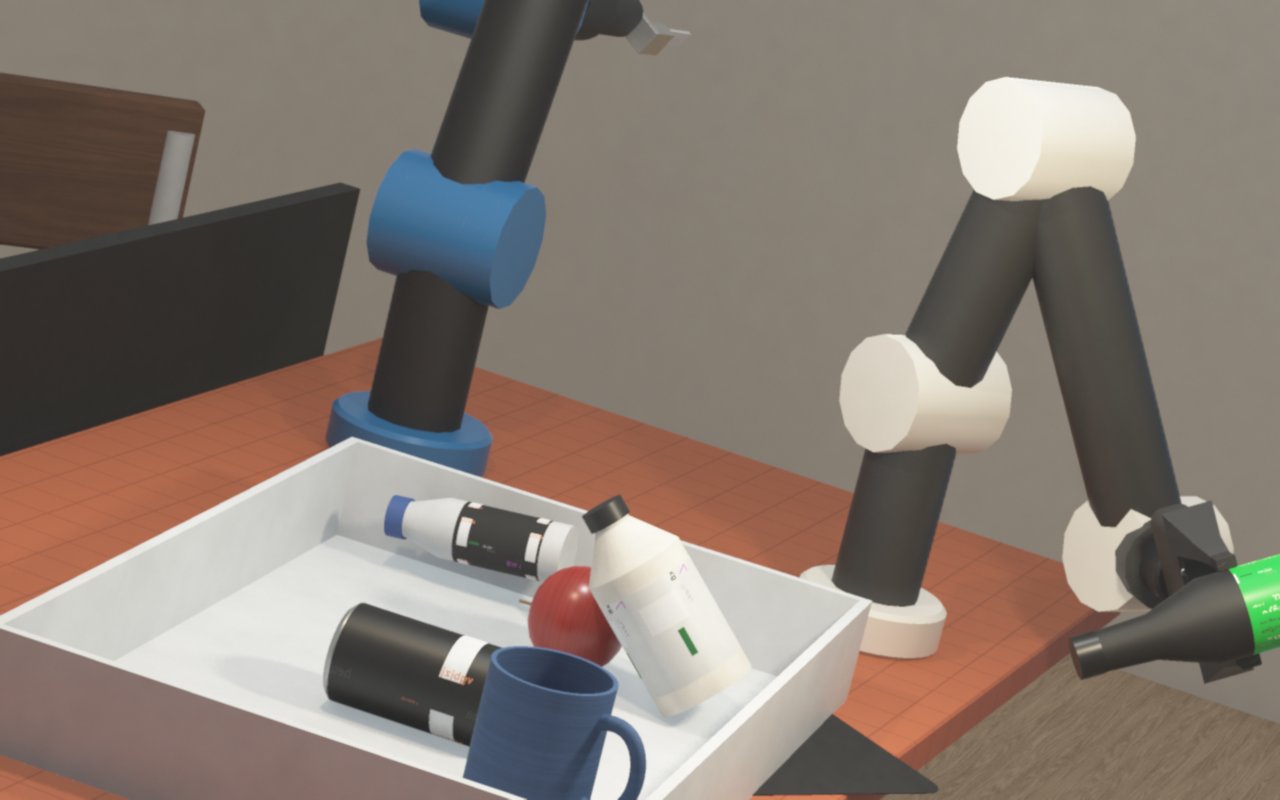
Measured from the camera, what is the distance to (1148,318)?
5.736 m

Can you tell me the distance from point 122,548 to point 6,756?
439 millimetres

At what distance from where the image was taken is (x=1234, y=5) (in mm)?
5623

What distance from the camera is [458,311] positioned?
10.115 ft

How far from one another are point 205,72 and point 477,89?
10.495 ft

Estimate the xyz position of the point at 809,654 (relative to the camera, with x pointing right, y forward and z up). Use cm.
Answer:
(11.2, 264.4, -16.9)

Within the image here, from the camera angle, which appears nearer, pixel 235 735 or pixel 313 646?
pixel 235 735

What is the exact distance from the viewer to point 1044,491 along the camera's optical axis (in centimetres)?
583.1

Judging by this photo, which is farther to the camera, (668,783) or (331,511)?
(331,511)

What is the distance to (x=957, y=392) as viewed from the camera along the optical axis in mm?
2896

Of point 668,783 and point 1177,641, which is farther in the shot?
point 1177,641

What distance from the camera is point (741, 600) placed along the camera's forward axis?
282.0 cm

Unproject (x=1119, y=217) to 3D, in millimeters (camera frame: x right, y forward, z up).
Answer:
(689, 5729, 262)

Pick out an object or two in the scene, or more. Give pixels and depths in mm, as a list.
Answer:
- bottle (661, 610): 2637 mm

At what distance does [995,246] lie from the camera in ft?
9.336

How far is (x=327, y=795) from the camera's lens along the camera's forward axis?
2283 millimetres

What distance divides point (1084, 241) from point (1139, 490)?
0.199 meters

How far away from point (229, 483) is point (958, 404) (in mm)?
546
